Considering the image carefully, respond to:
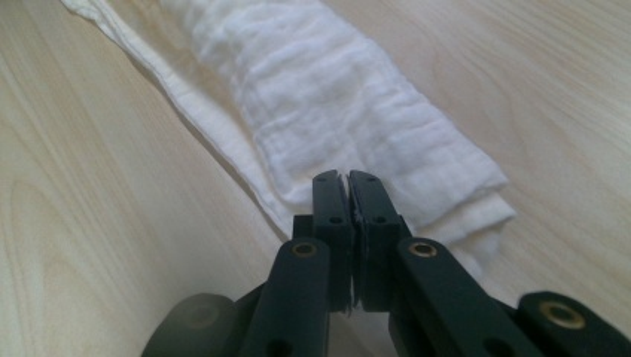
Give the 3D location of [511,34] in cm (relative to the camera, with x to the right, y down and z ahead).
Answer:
(9.4, -6.9, 15.4)

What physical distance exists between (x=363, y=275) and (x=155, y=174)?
99mm

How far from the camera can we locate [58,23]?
0.588 feet

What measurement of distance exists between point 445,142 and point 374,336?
0.218 feet

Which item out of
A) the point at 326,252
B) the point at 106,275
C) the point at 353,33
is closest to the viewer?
the point at 326,252

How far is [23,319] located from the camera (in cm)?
11.2

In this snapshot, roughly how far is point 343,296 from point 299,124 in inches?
2.50

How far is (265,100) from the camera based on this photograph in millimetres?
124

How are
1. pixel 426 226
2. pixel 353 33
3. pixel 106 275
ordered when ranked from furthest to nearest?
pixel 353 33 > pixel 106 275 > pixel 426 226

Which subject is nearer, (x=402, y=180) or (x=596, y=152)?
(x=402, y=180)

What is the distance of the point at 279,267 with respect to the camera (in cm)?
6.4

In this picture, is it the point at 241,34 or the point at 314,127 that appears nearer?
the point at 314,127

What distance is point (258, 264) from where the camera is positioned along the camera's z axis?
0.12 metres

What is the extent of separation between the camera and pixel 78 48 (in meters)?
0.17

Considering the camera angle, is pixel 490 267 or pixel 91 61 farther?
pixel 91 61

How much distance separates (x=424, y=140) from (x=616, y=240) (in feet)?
0.25

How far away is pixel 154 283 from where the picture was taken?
11.4cm

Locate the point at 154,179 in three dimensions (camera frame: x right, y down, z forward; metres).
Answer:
(-0.066, 0.000, 0.132)

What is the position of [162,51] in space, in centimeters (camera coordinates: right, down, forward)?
(-7.6, -6.4, 16.2)

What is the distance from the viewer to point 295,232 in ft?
0.27

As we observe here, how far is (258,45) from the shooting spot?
141mm

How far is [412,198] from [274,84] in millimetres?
70

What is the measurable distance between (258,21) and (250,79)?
3.9 cm
